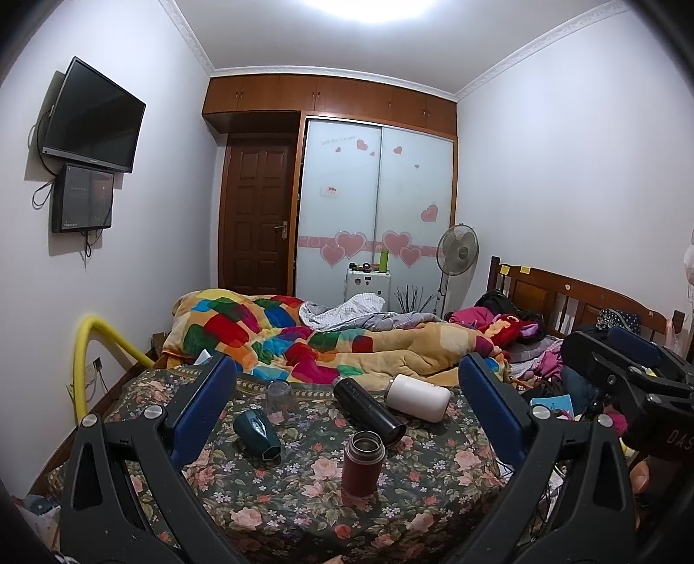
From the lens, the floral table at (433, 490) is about 33.4 centimetres away.
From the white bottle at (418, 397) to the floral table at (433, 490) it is 21.1 centimetres.
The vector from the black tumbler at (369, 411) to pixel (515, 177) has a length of 182.1 centimetres.
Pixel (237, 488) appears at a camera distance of 31.1 centimetres.
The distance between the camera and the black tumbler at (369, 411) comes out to 48.1 centimetres.
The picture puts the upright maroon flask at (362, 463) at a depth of 30.6 centimetres.
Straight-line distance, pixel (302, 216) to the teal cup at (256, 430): 209.5 centimetres.
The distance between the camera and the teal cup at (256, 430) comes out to 39.7 centimetres.
